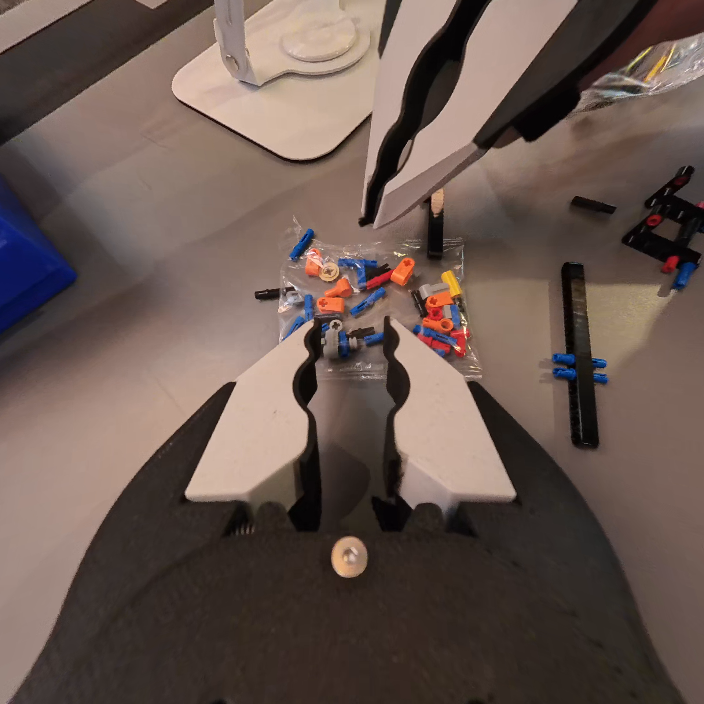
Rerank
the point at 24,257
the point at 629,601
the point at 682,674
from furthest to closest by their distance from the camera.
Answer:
the point at 24,257 > the point at 682,674 > the point at 629,601

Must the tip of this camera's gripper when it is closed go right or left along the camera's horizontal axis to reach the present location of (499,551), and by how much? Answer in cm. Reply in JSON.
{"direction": "right", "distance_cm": 2.7}

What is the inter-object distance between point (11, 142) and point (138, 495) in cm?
35.3

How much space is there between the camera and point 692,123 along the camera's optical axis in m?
0.207

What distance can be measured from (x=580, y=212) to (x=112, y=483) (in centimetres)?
31.2

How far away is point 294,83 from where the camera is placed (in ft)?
0.784

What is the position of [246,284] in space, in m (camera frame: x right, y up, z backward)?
(-0.066, 0.042, -0.184)

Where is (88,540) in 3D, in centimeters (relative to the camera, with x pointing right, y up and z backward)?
(-12.7, -9.1, -14.2)

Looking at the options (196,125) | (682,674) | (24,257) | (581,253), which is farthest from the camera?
(196,125)

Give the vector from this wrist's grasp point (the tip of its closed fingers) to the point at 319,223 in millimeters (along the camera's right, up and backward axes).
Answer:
(-22, 70, -45)

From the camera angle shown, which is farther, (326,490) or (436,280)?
(436,280)

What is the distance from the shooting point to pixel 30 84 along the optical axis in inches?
10.37

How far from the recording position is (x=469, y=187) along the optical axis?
20.0 cm

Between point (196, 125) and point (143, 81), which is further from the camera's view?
point (143, 81)

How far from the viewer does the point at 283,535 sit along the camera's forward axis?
0.052 meters

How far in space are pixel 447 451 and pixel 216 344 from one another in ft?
0.480

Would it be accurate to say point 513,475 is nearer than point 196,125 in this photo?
Yes

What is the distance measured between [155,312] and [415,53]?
0.185 m

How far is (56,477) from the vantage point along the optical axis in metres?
0.153

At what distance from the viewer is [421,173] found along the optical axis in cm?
13.1

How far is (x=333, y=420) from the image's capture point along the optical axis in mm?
154

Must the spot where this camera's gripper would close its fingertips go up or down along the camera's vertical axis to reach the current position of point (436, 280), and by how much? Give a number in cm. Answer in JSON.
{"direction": "up", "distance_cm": 2.7}

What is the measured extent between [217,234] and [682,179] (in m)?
0.277

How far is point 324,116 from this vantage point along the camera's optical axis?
22.5 centimetres

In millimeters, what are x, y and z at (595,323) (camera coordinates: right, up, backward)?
(135, 16, -164)

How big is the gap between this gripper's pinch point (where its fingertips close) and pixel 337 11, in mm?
302

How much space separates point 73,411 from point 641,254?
0.339 m
